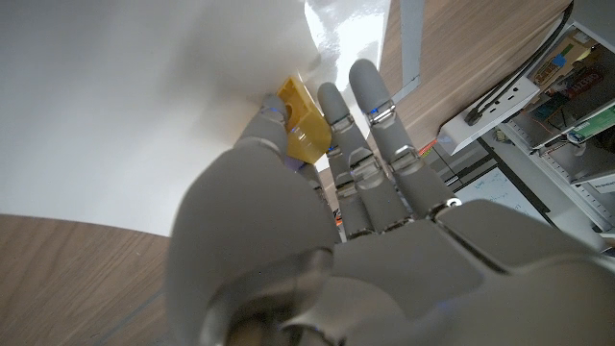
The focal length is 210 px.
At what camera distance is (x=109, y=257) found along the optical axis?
20.3 cm

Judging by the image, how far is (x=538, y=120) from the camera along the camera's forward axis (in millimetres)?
1536

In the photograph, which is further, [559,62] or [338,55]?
[559,62]

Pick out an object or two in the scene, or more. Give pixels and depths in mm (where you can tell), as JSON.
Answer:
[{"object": "white plate", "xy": [144, 96], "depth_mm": 96}, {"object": "lego", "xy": [303, 125]}]

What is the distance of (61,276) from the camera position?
7.51 inches

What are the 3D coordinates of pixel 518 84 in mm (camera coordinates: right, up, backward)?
(345, 151, -350)

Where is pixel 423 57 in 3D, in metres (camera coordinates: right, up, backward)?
(0.107, 0.108, -0.198)

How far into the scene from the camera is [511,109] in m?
0.36

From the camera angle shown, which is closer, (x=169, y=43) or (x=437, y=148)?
(x=169, y=43)

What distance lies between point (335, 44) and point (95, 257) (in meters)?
0.26

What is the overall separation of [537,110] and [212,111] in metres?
2.26

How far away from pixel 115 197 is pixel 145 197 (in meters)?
0.01

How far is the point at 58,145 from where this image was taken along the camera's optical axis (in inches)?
3.64

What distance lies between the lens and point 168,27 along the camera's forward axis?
0.08m

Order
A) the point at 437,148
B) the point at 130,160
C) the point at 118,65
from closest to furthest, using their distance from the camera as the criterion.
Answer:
the point at 118,65
the point at 130,160
the point at 437,148

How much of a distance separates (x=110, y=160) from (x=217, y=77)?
0.223ft

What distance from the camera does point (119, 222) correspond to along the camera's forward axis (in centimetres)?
14.6

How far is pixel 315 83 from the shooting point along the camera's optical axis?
13.1cm
